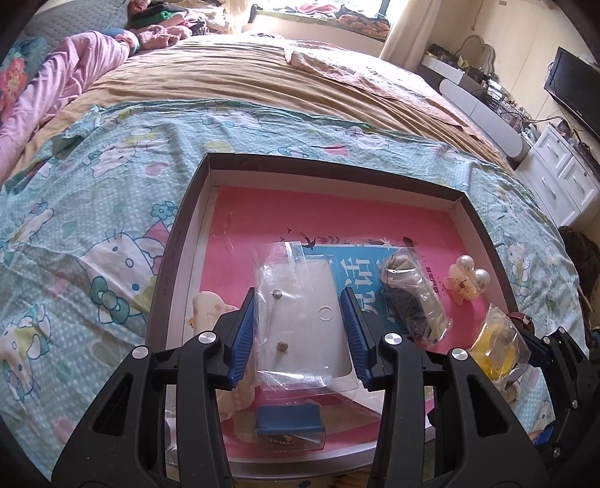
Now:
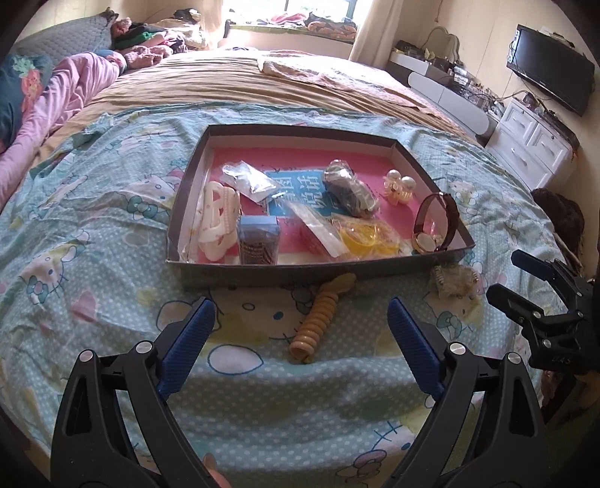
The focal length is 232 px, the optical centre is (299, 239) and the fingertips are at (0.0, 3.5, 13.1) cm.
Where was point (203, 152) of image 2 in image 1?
[198, 198]
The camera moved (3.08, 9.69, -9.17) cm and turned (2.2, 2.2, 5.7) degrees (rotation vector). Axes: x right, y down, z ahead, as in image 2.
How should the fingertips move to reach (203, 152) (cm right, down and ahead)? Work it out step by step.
Same point in image 1: (198, 198)
Lens distortion: too large to triangulate
Depth by eye ≈ 25.6 cm
Right of the camera ≈ -12.0 cm
Down from the camera ≈ -10.9 cm
Offset = (right, down, depth) - fingertips = (-12.0, -10.9, 25.6) - (0.0, 3.5, 13.1) = (-12.0, -14.4, 12.5) cm
If I closed now, would that point be between the fingertips? no
